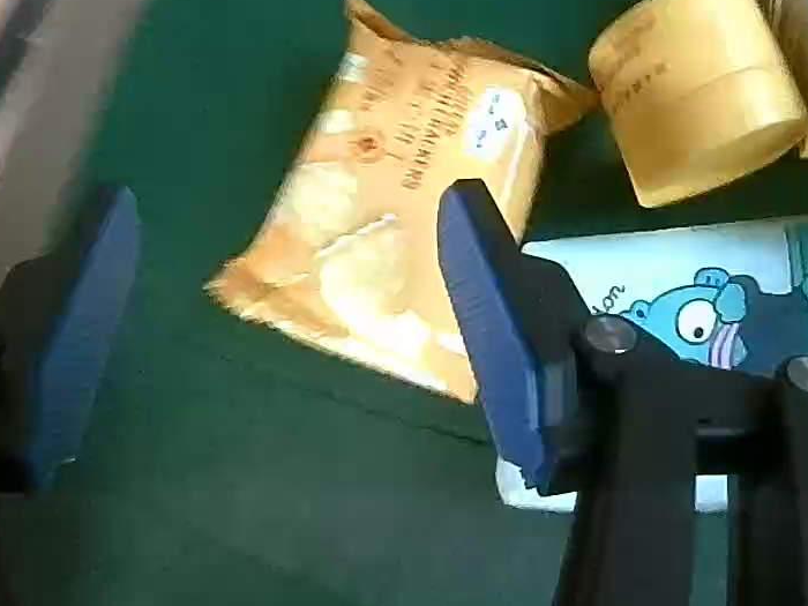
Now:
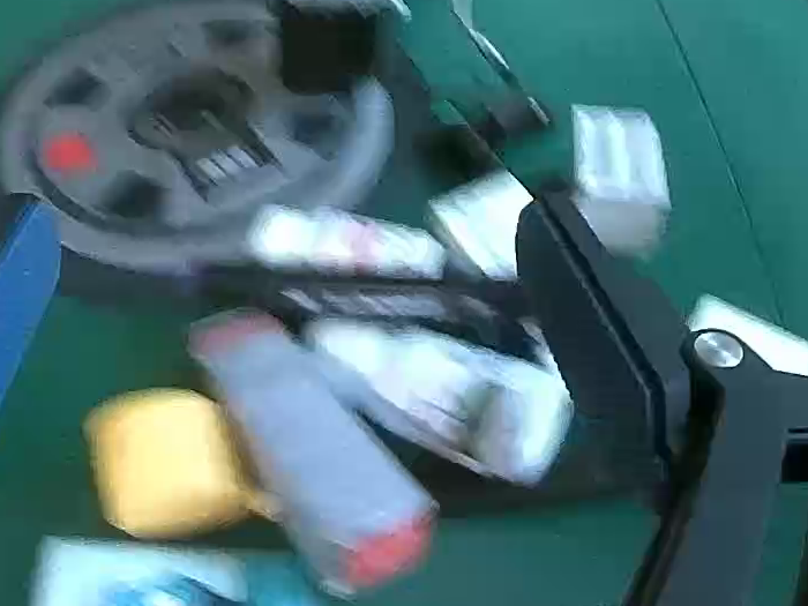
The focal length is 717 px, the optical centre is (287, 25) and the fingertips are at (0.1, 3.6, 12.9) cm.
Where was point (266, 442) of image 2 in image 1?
out of view
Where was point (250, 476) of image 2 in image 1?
[807, 95]
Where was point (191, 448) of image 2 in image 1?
[747, 56]
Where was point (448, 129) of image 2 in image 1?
out of view
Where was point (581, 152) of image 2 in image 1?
out of view
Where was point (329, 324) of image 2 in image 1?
out of view
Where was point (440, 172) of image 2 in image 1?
out of view
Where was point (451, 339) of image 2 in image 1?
out of view
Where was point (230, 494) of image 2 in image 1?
[792, 123]
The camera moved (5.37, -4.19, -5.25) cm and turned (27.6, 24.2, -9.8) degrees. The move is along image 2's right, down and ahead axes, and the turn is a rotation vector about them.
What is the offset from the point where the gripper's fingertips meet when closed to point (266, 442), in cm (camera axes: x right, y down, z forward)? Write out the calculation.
Match in image 1: out of view, so can't triangulate
Depth by eye ≈ 16.5 cm
Right of the camera ≈ -0.6 cm
Down from the camera ≈ 11.0 cm
Offset = (right, down, depth) - fingertips = (-0.6, 11.0, 16.5) - (0.1, 3.6, 12.9) = (-0.7, 7.4, 3.6) cm
Between the fingers? no
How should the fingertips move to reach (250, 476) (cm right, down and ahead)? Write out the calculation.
Match in image 1: (807, 95)
Lens distortion: too large to triangulate
Depth by eye ≈ 16.6 cm
Right of the camera ≈ -1.0 cm
Down from the camera ≈ 12.2 cm
Offset = (right, down, depth) - fingertips = (-1.0, 12.2, 16.6) - (0.1, 3.6, 12.9) = (-1.1, 8.6, 3.7) cm
Between the fingers? no
